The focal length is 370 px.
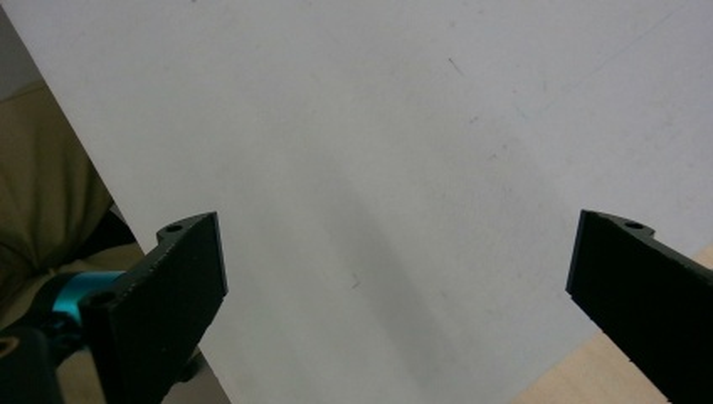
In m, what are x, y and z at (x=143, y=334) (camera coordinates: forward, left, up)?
(0.065, 0.038, -0.024)

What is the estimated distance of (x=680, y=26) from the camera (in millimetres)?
243

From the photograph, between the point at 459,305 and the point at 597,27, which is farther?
the point at 597,27

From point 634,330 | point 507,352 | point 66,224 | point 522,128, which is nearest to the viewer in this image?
point 634,330

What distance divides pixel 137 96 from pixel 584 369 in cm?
34.5

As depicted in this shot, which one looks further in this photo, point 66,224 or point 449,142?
point 66,224

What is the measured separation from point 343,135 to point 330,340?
12.9cm

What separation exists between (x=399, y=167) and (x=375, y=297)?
82 millimetres

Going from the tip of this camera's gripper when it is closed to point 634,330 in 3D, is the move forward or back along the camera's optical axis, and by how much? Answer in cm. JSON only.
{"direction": "back", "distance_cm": 3.7}

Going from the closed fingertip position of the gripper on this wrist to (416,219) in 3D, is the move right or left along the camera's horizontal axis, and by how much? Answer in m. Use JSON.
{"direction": "right", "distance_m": 0.029}

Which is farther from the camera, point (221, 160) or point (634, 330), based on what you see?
point (221, 160)

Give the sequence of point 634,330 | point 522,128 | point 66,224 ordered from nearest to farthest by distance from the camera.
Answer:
point 634,330, point 522,128, point 66,224

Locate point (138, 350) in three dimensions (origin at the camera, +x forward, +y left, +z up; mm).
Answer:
(63, 38, -26)

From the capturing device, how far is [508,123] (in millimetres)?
237

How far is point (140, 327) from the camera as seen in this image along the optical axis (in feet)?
0.211

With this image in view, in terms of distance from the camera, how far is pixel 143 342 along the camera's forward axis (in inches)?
2.55

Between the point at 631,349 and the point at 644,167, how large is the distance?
0.201m

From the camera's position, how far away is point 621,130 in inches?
9.14

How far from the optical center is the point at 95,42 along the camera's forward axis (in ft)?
0.870

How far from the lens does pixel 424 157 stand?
0.773ft

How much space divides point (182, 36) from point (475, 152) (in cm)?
22.2

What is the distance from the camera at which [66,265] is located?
0.423 m

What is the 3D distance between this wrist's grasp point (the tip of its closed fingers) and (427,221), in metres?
0.121

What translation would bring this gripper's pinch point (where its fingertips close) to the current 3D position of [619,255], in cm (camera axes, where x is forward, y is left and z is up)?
(-3.2, -5.0, -0.5)

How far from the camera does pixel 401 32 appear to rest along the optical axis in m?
0.253

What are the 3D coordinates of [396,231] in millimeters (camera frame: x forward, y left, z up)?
(228, -25, -19)

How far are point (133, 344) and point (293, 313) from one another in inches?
6.52
